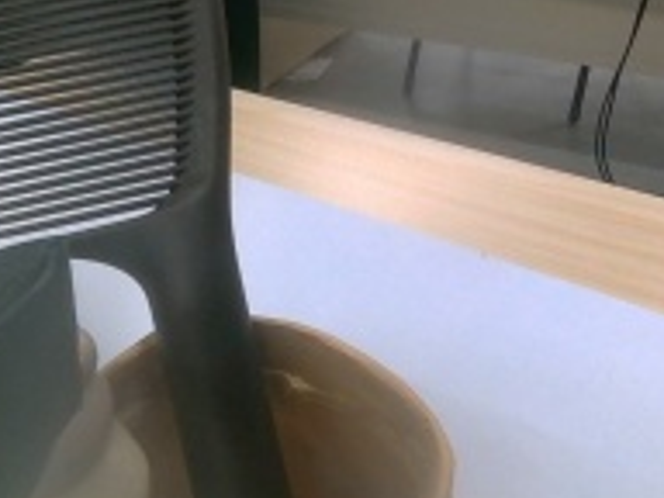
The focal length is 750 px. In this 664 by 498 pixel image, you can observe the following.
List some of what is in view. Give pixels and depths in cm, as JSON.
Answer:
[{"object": "comb", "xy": [88, 12], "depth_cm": 14.9}]

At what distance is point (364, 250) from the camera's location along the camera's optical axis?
0.301m

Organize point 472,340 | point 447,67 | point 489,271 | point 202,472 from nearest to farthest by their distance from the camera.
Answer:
point 202,472
point 472,340
point 489,271
point 447,67

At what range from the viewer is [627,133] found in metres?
1.606

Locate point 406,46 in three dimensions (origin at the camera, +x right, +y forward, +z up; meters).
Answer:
(0.208, 2.064, 0.564)

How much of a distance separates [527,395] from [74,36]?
16.7 cm

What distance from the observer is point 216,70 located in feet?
0.502

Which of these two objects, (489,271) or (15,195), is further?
(489,271)

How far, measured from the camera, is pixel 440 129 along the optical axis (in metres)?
1.713

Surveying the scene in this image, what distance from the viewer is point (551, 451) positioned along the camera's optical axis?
21.9 cm

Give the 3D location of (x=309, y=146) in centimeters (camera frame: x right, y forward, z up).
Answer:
(-1.2, 41.7, 5.7)

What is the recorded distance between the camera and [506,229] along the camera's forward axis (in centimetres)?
34.1

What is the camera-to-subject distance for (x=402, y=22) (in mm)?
1544

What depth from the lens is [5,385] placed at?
72mm

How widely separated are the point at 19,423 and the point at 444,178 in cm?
32.1

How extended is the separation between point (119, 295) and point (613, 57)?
1256 millimetres

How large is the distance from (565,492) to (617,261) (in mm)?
139

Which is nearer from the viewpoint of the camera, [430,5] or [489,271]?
[489,271]
